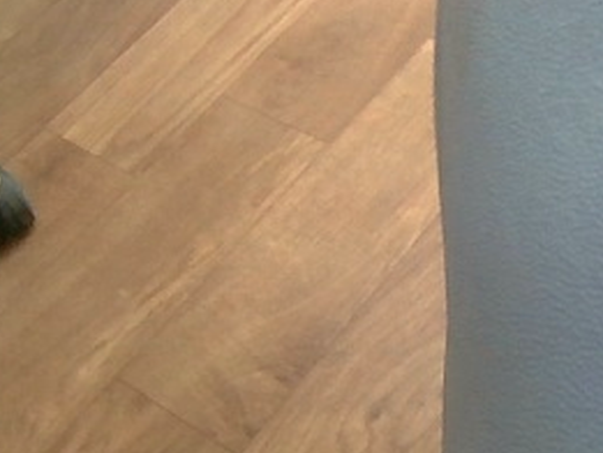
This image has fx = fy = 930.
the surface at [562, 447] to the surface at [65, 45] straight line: 825mm.
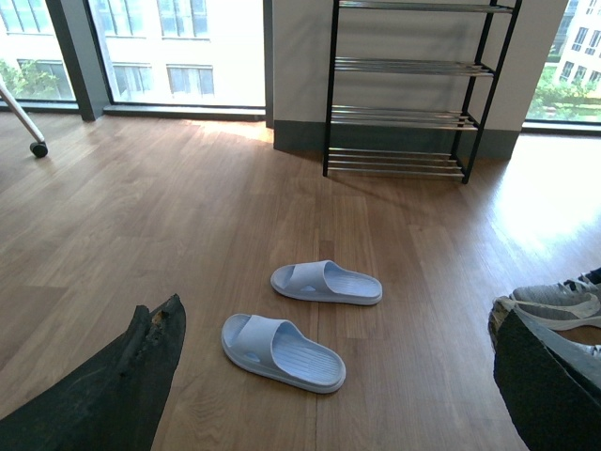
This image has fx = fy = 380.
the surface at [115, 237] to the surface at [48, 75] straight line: 1496mm.
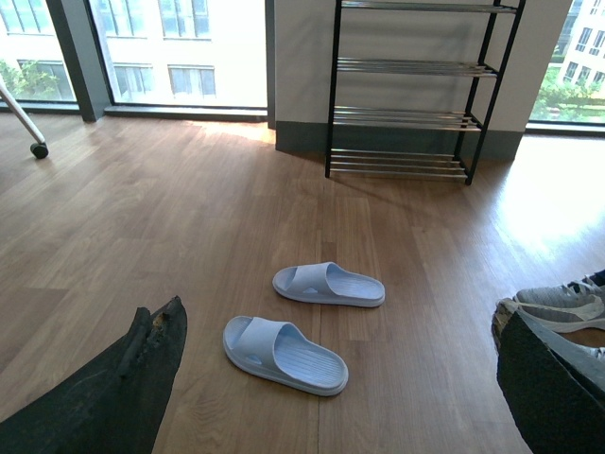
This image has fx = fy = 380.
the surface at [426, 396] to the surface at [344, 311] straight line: 226mm.
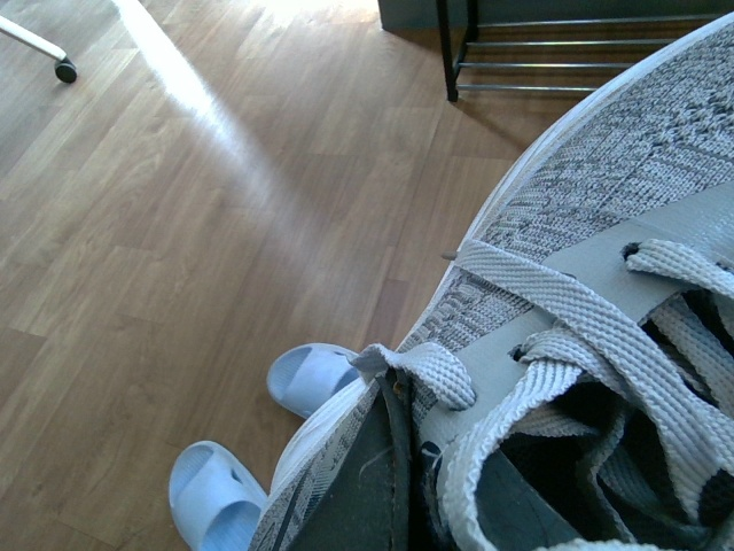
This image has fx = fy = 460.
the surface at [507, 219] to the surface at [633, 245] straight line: 33mm.
